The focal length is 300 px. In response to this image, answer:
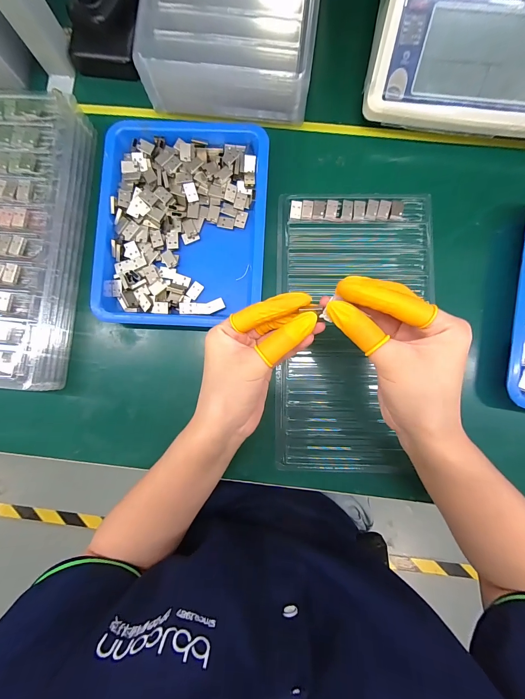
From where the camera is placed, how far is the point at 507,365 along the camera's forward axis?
29.8 centimetres

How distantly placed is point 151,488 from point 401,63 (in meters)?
0.460

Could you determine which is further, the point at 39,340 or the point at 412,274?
the point at 412,274

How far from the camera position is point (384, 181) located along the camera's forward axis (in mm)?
348

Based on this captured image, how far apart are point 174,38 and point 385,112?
22.3 centimetres

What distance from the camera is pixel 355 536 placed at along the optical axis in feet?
1.416

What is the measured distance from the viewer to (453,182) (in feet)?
1.109

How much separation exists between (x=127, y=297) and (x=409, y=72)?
35.5cm

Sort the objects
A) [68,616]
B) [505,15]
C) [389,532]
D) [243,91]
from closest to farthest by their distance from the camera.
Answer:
1. [68,616]
2. [505,15]
3. [243,91]
4. [389,532]

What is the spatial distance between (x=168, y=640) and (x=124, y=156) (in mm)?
421

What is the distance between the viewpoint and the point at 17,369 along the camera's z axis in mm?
280

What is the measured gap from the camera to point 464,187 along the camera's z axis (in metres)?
0.339

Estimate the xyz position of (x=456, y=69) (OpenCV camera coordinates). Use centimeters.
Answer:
(18.6, -26.8, 28.8)

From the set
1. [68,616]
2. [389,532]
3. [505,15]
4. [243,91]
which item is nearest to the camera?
[68,616]

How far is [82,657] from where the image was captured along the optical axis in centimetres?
18.1

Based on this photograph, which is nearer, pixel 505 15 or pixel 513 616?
pixel 513 616

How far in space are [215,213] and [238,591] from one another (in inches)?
13.75

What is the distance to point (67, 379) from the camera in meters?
0.327

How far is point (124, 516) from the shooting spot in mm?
283

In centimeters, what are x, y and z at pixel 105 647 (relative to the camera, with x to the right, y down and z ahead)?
(-9.9, 18.9, 19.0)

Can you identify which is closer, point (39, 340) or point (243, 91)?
point (39, 340)

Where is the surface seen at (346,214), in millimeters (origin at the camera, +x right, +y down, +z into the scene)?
(91, -146, 326)

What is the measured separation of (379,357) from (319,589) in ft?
0.650
